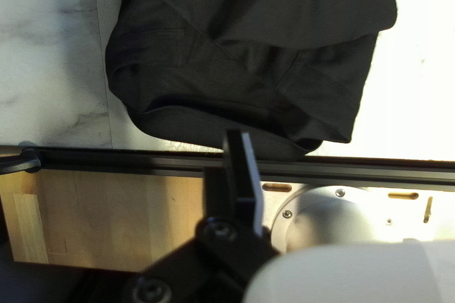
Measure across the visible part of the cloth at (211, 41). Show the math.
Real span ≈ 21.4 cm
Edges: (109, 41), (375, 41)
Span in the image = 375 − 109 = 266 px
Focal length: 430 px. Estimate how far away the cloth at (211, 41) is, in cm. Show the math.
Distance from the camera = focal length × real span / span in the image = 430 × 21.4 / 266 = 34.6 cm
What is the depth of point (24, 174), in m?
0.494
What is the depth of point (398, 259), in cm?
7.4
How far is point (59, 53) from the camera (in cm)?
42.3
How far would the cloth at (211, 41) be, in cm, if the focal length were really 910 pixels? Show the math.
Distance from the camera = focal length × real span / span in the image = 910 × 21.4 / 266 = 73.2 cm
